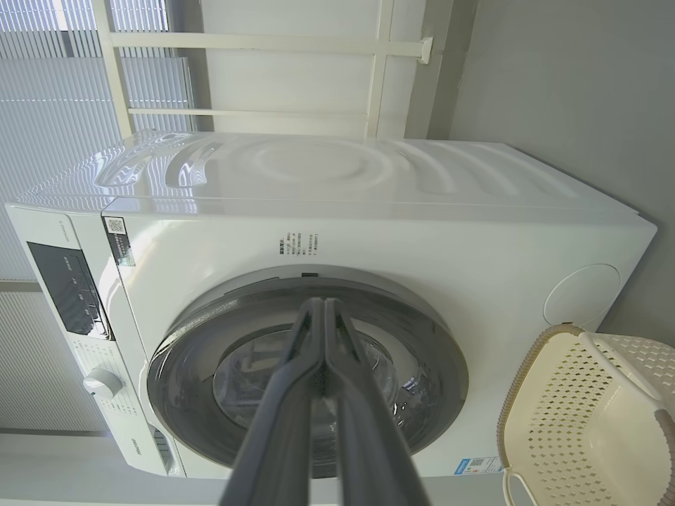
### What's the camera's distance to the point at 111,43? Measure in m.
about 0.84 m

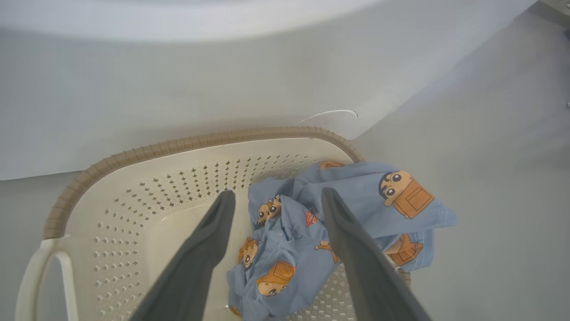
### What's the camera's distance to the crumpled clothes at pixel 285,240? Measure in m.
about 0.22 m

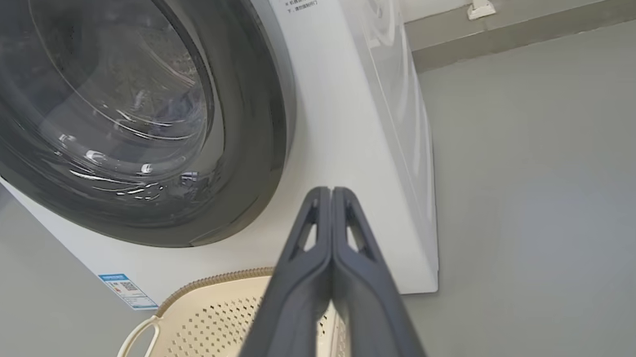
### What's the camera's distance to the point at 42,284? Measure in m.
about 1.05 m

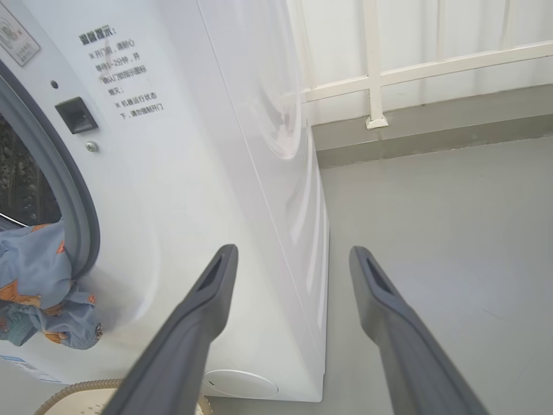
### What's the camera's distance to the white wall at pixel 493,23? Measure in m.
about 0.78 m

